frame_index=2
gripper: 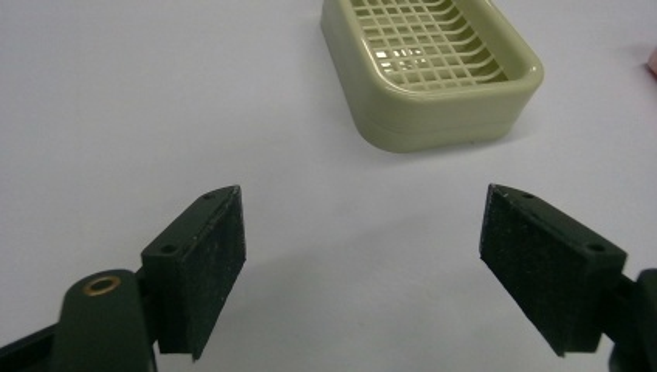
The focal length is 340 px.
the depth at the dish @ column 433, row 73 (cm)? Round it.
17 centimeters
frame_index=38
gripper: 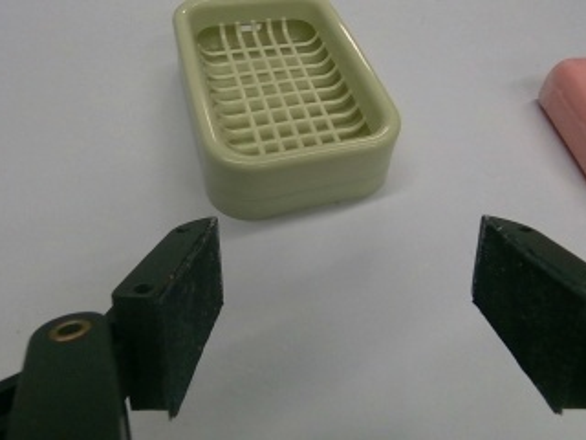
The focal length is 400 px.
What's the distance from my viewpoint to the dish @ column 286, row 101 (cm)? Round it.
20 centimeters
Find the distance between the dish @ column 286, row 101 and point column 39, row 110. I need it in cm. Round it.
12 centimeters
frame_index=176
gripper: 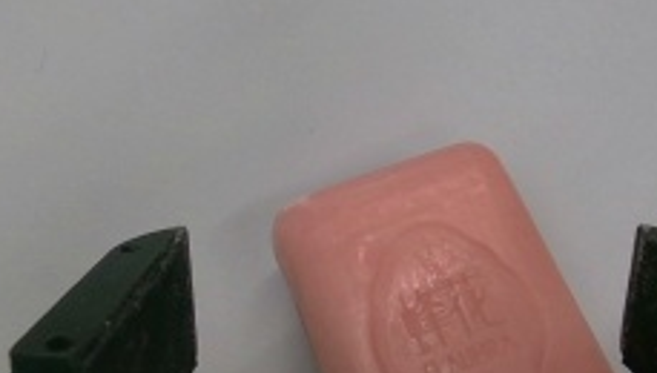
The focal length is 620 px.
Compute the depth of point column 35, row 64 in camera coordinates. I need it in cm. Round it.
18 centimeters
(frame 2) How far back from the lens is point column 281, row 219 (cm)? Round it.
14 centimeters
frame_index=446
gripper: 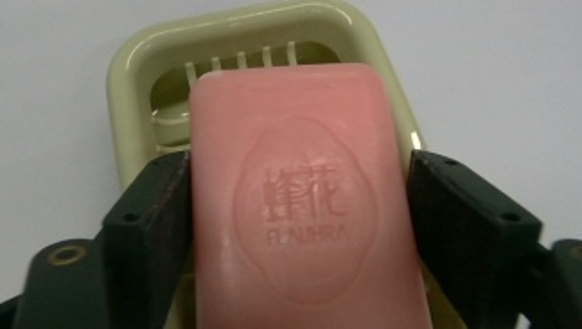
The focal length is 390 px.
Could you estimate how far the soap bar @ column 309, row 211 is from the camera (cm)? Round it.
8 centimeters
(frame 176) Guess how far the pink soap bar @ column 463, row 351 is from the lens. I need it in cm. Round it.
11 centimeters
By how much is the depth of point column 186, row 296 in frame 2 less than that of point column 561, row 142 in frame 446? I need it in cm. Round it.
9 centimeters
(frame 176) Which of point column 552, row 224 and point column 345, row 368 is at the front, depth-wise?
Point column 345, row 368
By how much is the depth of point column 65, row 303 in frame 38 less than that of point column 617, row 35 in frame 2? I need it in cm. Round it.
8 centimeters
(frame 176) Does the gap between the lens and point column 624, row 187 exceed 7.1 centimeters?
Yep
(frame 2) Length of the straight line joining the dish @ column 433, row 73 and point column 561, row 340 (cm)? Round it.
13 centimeters
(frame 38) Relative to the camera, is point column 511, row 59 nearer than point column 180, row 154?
Nope
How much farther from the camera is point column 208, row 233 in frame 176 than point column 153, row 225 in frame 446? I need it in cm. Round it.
9 centimeters
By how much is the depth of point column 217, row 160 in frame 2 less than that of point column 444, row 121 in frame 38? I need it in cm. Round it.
6 centimeters
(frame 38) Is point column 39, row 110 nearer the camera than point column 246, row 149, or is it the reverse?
Point column 246, row 149
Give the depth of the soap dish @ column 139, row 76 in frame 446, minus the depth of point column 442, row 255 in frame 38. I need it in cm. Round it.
-6 centimeters
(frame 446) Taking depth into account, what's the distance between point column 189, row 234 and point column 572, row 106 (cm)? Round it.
16 centimeters
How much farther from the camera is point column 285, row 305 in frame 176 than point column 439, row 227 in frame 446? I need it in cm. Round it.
6 centimeters
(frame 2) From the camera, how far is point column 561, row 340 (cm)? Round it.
7 centimeters
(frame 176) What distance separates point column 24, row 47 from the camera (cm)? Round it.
18 centimeters
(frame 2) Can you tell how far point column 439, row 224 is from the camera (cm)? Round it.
14 centimeters
